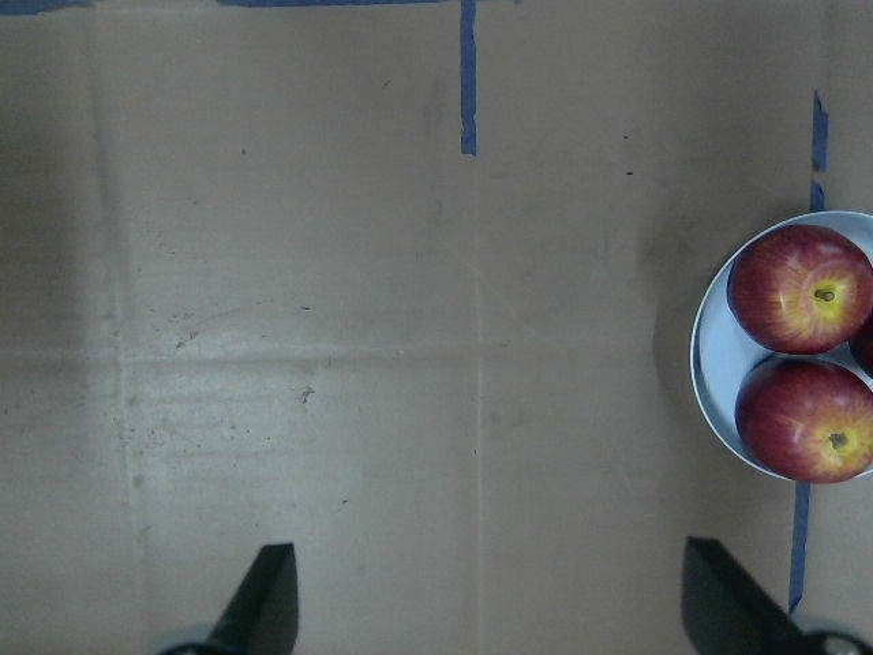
If the gripper closed right now aiming at the apple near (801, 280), on which side of the apple, from the camera's view, would the gripper close, right or left?
left
From the wrist camera's view, which side of the apple faces toward the gripper: left or right?
left
